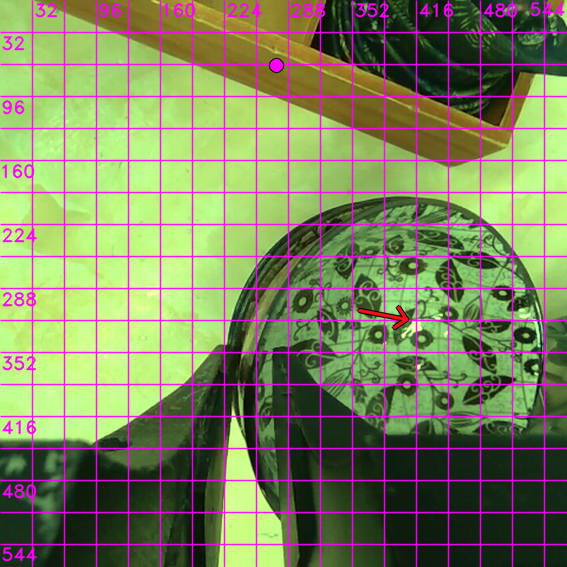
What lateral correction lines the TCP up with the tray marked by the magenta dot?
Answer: right 0.9 centimetres
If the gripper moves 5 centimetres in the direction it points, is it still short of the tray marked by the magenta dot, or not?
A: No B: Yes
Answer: B
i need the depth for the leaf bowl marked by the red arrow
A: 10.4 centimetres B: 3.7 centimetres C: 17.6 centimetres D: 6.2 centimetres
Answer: C
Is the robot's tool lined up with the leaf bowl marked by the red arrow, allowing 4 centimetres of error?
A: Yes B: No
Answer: B
